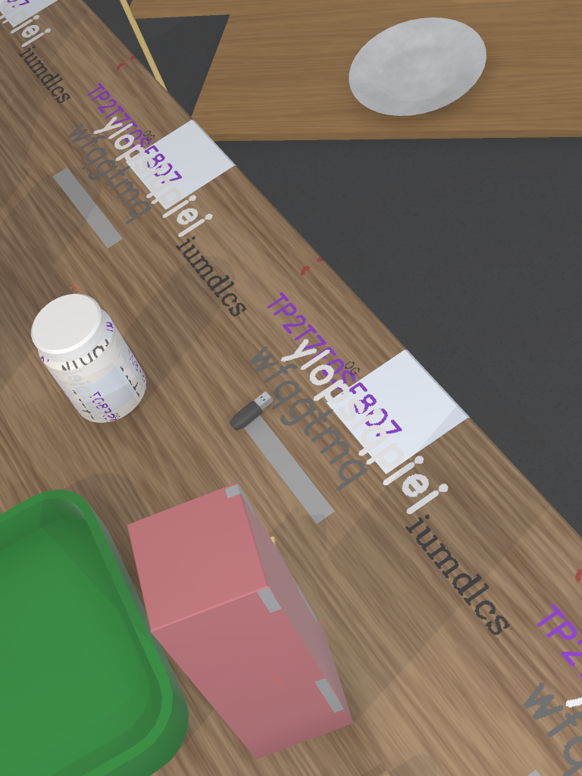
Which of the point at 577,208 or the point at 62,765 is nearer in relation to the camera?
the point at 62,765

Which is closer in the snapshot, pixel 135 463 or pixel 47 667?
pixel 47 667

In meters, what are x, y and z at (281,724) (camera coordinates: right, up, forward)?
(-0.006, -0.212, 0.839)

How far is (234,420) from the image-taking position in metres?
1.02

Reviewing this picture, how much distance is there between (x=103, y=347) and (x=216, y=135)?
128.5 centimetres

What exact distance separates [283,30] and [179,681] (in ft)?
5.38

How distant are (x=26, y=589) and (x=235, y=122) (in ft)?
4.52

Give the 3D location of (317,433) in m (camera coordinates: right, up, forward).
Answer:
(0.020, -0.034, 1.005)

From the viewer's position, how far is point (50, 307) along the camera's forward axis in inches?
39.91

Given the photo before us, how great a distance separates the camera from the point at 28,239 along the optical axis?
1.21m

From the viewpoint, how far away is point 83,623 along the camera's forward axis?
37.82 inches

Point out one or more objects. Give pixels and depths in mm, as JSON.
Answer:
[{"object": "plug", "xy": [250, 411], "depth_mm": 1020}]

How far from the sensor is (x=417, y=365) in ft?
3.33

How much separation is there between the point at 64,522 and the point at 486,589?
32.9cm

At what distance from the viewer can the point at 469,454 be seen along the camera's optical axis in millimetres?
959

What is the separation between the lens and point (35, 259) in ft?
3.91

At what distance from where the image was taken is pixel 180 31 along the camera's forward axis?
2431 millimetres

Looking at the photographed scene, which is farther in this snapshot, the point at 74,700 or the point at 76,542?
the point at 76,542
